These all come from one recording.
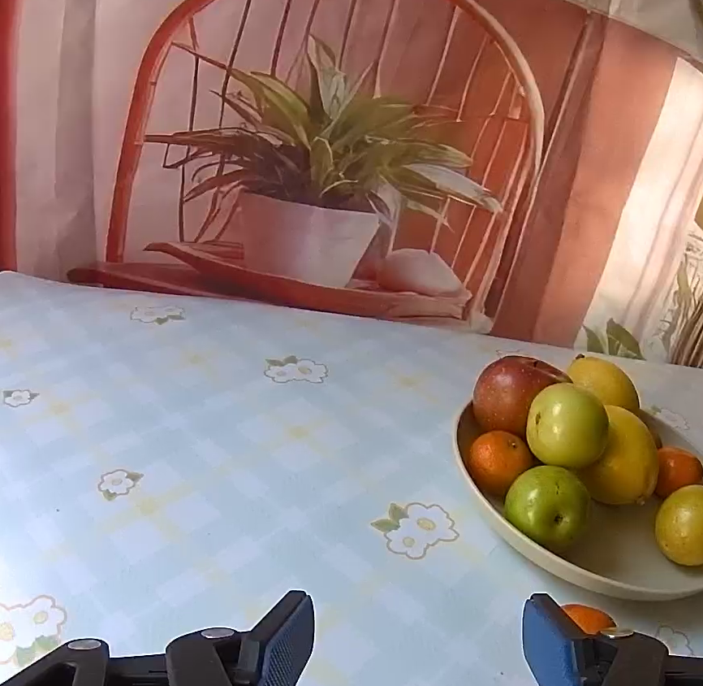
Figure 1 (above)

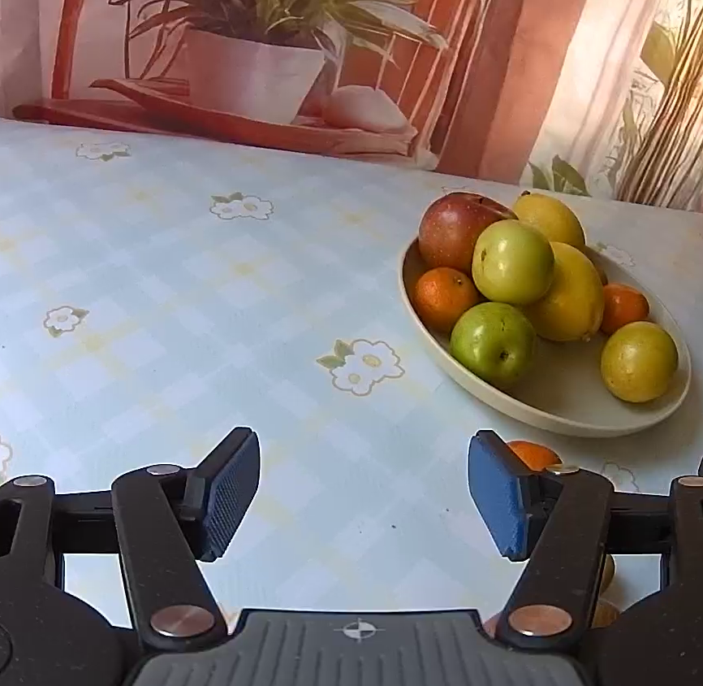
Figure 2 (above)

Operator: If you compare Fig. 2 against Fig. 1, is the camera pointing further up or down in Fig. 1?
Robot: Up
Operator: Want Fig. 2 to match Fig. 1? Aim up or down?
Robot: Up
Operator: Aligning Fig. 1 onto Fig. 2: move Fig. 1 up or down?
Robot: Up
